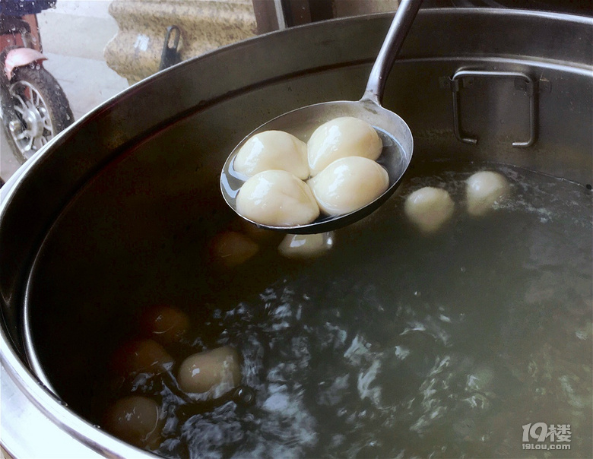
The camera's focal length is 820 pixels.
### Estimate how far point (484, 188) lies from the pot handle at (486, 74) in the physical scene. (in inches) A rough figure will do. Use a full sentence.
Between the pot handle at (486, 74) and point (484, 188), the distance is 5 inches.

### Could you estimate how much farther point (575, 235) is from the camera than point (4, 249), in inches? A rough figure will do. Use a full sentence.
The depth offset of point (575, 235) relative to point (4, 249) is 5 inches.

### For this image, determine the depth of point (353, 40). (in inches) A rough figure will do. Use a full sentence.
The z-distance from the camera to point (353, 40) is 33 inches.

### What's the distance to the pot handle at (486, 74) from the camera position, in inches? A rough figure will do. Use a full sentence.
The range from the camera to the pot handle at (486, 74) is 32 inches.

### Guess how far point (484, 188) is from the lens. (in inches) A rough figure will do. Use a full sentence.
In this image, the depth of point (484, 188) is roughly 33 inches.

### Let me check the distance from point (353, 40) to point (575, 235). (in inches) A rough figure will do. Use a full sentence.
Measured in 3D, the distance from point (353, 40) to point (575, 235) is 12 inches.

